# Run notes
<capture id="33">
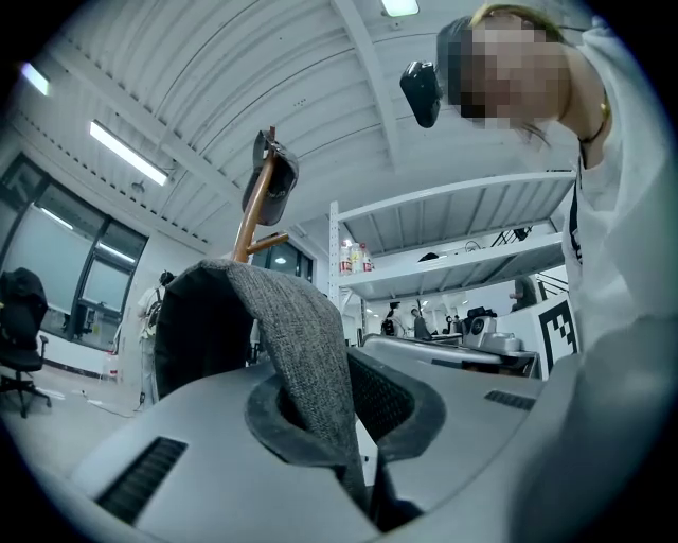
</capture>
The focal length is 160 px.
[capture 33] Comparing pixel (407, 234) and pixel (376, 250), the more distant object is pixel (376, 250).
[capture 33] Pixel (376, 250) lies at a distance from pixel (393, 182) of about 1.1 meters.
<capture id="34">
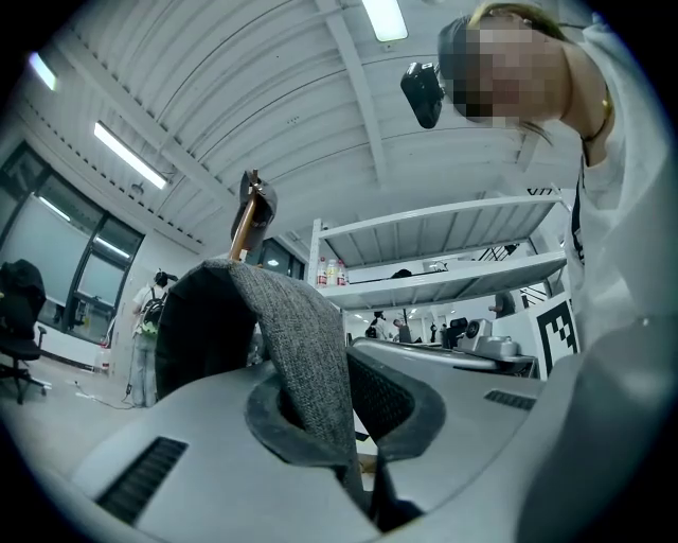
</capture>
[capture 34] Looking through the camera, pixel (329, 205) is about 2.1 meters away.
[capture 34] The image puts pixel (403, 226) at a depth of 1.0 meters.
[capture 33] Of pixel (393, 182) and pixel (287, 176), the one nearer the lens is pixel (287, 176).
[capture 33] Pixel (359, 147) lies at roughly 1.4 meters from the camera.
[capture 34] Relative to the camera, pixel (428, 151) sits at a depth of 1.4 meters.
